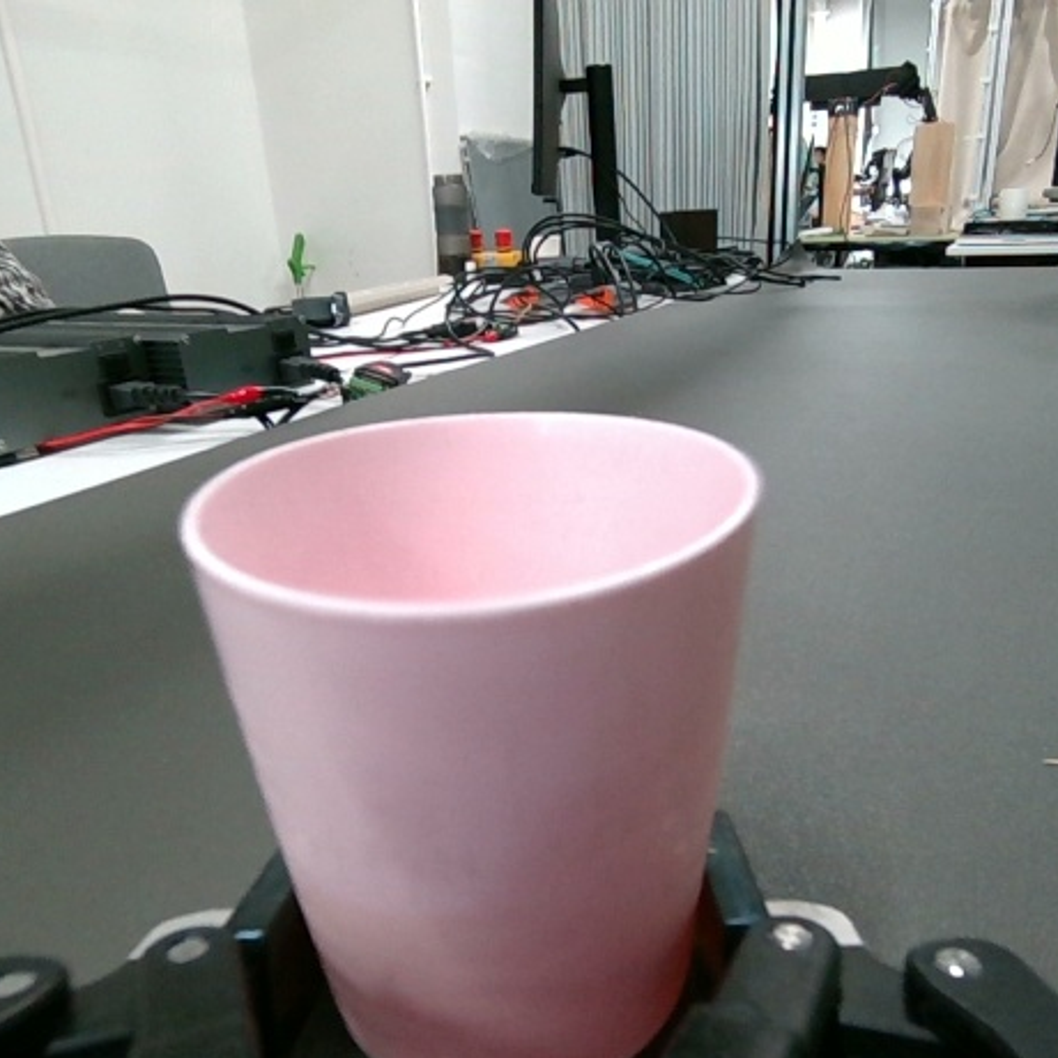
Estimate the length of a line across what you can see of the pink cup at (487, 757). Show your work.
Actual size ≈ 5.6 cm
Edges: (251, 757), (721, 757)
Size in pixels = 721 - 251 = 470 px
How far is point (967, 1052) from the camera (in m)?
0.10
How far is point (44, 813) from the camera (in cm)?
18.8
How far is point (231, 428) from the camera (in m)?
0.57
